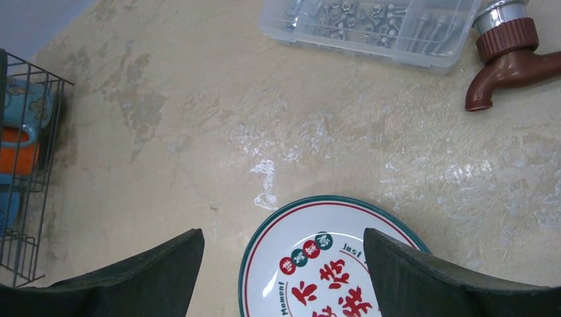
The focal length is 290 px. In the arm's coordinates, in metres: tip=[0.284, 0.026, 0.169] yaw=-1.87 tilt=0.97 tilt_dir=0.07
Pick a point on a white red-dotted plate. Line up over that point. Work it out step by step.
White red-dotted plate: at (304, 277)
Spot straight below the gripper: (351, 219)
Offset right in the picture ≈ -0.053 m
Offset up in the picture ≈ -0.059 m
Picture right, in the arm's axes = (cos(yaw), sin(yaw)) = (cos(-1.87), sin(-1.87)) = (-0.295, -0.956)
Picture up, in the arm's axes = (-sin(yaw), cos(yaw)) = (0.956, -0.295)
Move = offset right * picture right + offset up * picture up = -0.053 * (-0.295, -0.956) + (-0.059) * (0.956, -0.295) = (-0.041, 0.068) m
Goal = tip + move = (0.284, 0.026) + (-0.041, 0.068) = (0.243, 0.094) m
Distance to move = sqrt((-0.041)^2 + 0.068^2) = 0.079 m
Lined up before moving (within 0.02 m)? 0.079 >= 0.02, so no
